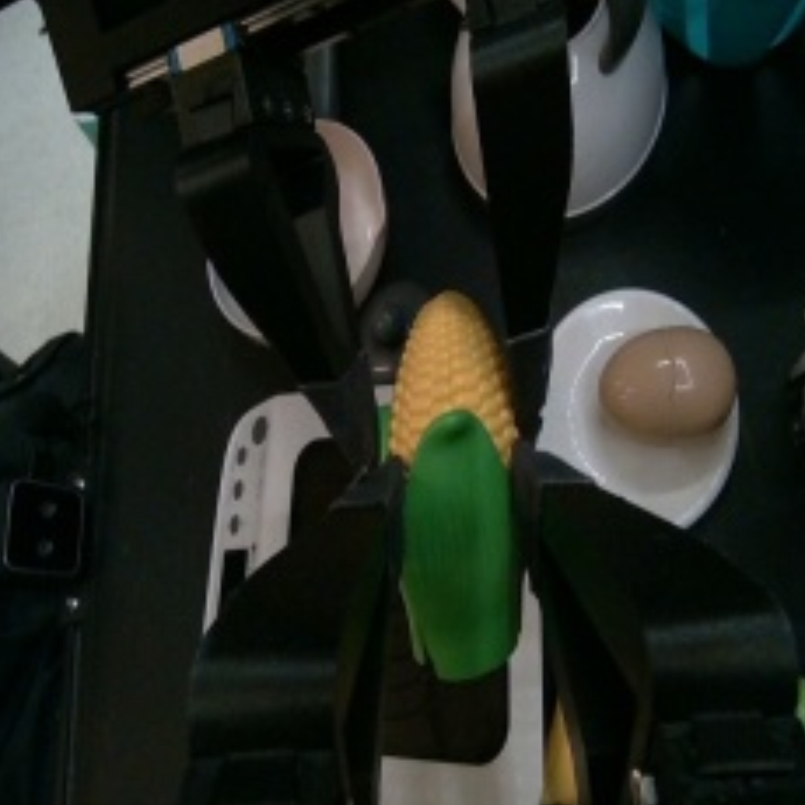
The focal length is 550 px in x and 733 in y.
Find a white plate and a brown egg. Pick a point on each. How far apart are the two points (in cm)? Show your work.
White plate: pixel (649, 463), depth ~ 25.4 cm
Brown egg: pixel (670, 386), depth ~ 23.3 cm
Offset in the image plane ~ 2.6 cm
Depth offset = 25.4 - 23.3 = 2.1 cm
Straight-line distance = sqrt(offset in the image plane**2 + depth offset**2) = sqrt(2.6**2 + 2.1**2) = 3.3 cm
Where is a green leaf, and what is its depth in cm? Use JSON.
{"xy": [460, 561], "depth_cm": 13.5}
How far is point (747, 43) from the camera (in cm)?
27.3
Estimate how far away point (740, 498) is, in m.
0.25
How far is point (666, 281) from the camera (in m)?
0.28
